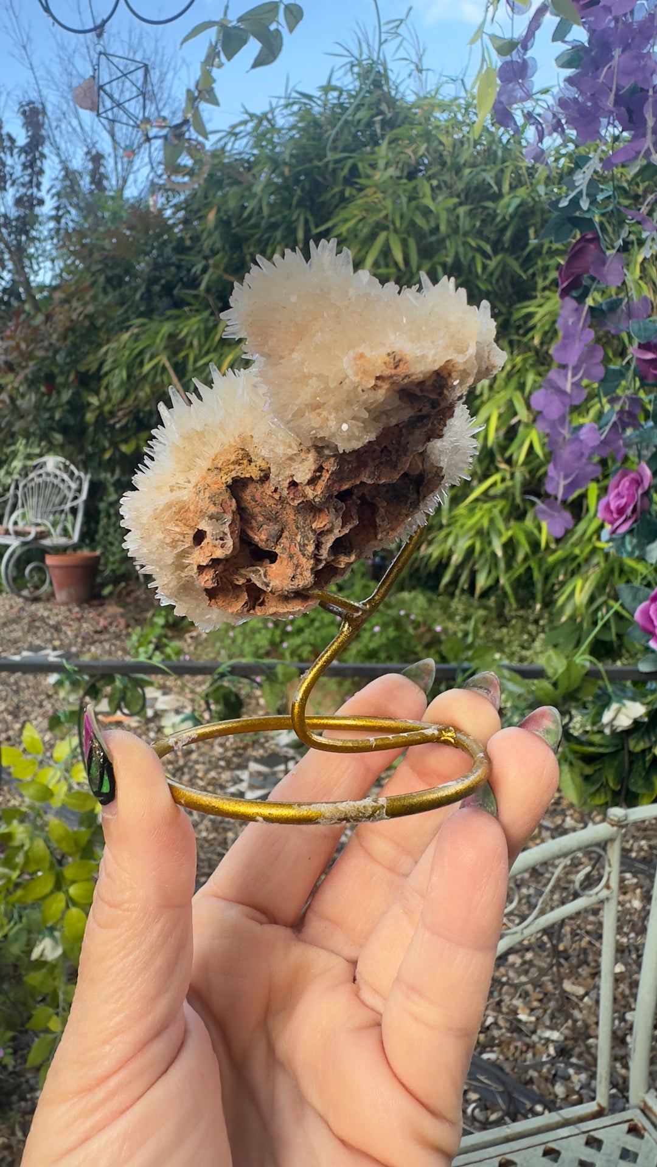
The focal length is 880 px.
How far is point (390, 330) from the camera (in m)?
0.275
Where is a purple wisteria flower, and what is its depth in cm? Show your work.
Pixel: (556, 411)
Endpoints: (561, 532), (575, 301)
Size in pixels = √((575 - 561)² + (532 - 301)²) = 231 px
True size ≈ 16.0 cm
Distance from the camera = focal length × true size / size in pixels = 880 × 16.0 / 231 = 61.0 cm
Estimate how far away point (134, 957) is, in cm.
31.8
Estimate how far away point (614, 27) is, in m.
0.489
